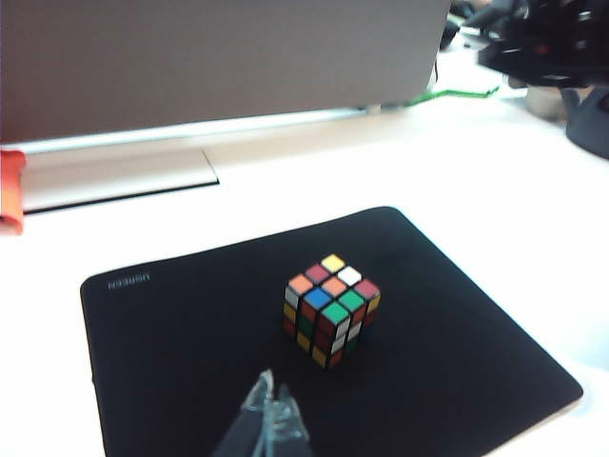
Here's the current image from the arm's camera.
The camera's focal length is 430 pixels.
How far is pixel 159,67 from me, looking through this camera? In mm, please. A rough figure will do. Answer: around 553 mm
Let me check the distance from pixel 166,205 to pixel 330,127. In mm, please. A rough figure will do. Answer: around 319 mm
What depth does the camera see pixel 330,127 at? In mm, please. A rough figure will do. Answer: around 711 mm
